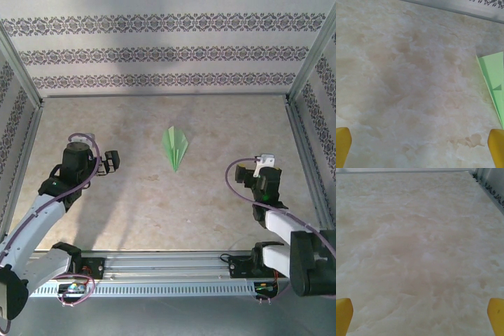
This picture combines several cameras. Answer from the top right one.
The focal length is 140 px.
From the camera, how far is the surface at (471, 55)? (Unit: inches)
Roughly 16.2 in.

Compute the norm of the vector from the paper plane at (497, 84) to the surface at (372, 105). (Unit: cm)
30.0 cm or so.

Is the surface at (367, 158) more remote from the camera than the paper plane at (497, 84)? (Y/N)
N

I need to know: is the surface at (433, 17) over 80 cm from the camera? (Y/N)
N

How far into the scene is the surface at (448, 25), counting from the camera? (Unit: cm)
Depth: 44.9 cm.

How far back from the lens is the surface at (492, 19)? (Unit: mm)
Its depth is about 544 mm.

